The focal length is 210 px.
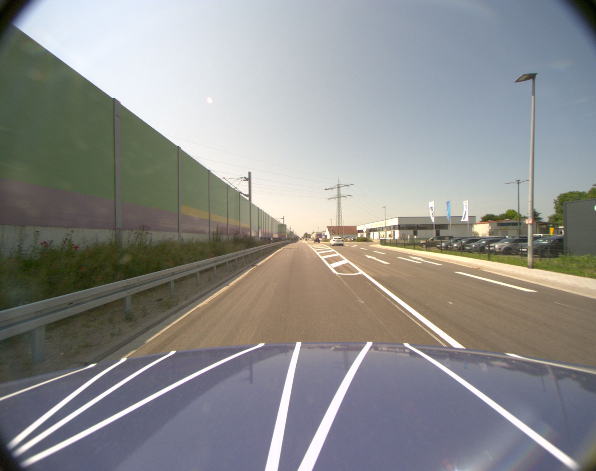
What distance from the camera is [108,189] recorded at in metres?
7.02

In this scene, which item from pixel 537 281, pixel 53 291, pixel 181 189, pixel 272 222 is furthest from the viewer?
pixel 272 222

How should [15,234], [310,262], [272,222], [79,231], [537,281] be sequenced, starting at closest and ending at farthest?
[15,234] < [79,231] < [537,281] < [310,262] < [272,222]

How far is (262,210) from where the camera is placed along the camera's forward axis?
34.6 metres

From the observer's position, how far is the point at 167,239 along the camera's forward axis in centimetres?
1015

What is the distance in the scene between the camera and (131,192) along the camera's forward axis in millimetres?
7983

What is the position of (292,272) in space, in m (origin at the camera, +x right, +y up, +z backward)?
(-0.29, -1.55, -9.49)

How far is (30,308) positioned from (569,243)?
86.1ft

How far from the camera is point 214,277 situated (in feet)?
26.0

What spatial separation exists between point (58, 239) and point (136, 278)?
2219mm

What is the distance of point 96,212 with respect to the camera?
6.63m

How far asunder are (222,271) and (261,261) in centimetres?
403

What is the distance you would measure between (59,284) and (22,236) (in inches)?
77.0

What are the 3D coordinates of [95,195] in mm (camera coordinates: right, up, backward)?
(-6412, 1329, -6587)

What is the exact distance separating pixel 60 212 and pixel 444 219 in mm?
70968

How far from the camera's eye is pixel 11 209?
4667 millimetres

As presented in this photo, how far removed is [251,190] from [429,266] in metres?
21.8

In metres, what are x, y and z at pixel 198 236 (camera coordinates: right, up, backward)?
(-6.33, 0.06, -13.11)

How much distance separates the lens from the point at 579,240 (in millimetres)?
14175

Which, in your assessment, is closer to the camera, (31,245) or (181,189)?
(31,245)

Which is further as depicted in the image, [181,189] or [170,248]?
[181,189]

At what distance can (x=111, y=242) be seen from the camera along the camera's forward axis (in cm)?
641
